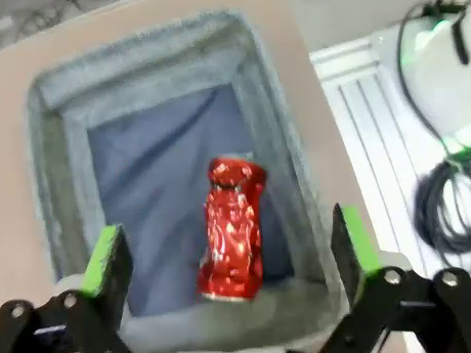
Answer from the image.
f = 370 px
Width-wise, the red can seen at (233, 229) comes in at 46 millimetres.
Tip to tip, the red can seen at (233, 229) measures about 120 millimetres.
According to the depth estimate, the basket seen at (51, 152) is 337 millimetres from the camera.
